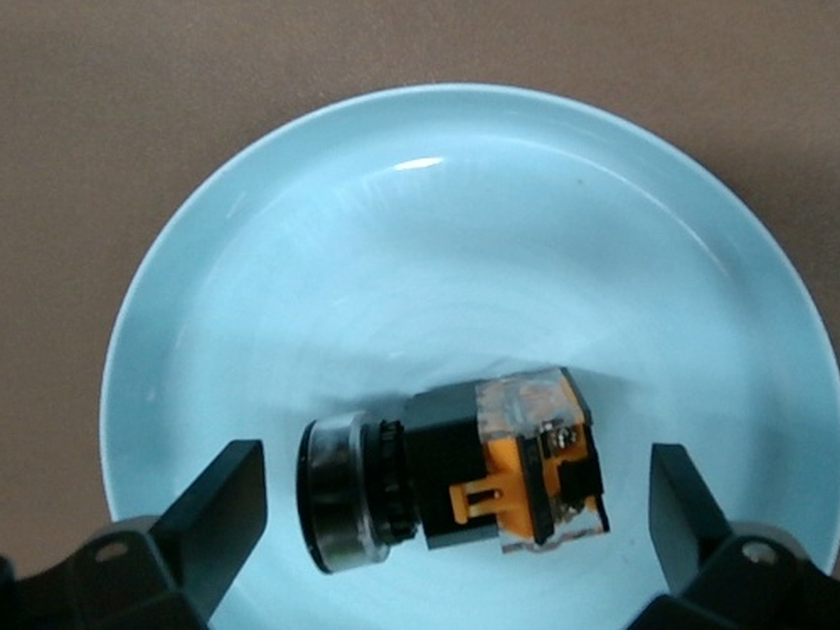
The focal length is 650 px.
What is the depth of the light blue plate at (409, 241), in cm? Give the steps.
True span: about 17.8 cm
Edges: (108, 357), (834, 357)
Apparent span = 834 - 108 = 726 px
Distance from the camera = focal length * true span / apparent span = 650 * 17.8 / 726 = 15.9 cm
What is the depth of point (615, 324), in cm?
16.3
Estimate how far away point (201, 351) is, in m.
0.172
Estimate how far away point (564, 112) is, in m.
0.151
